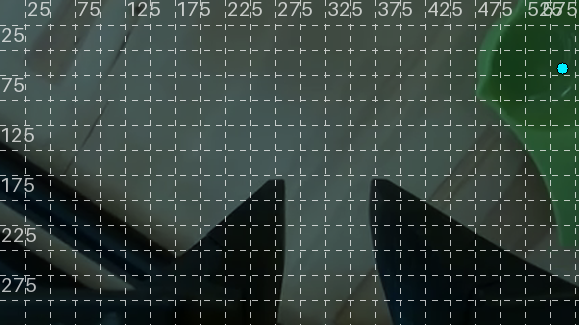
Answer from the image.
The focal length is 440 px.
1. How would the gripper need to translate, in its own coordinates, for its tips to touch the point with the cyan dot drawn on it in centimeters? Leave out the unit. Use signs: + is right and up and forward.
[+13, +1, +12]
